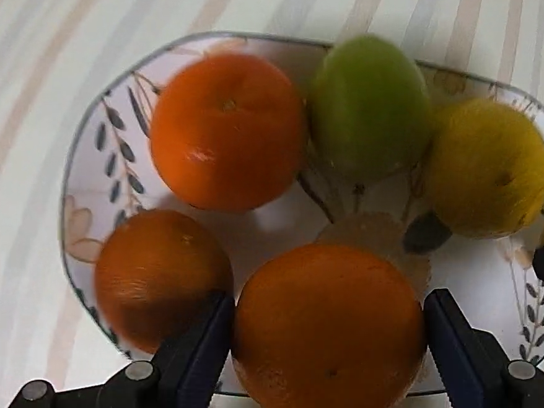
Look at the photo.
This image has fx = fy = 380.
> Does the green apple @ (367, 99) stretch wider than 94 millimetres?
[A] Yes
[B] No
[B]
> From this vantage point, how far off is the green apple @ (367, 99)?
[A] 201 millimetres
[B] 136 millimetres
[B]
> how far the green apple @ (367, 99) from the patterned plate @ (109, 181)
[A] 28 millimetres
[B] 58 millimetres
[C] 14 millimetres
[D] 119 millimetres
[D]
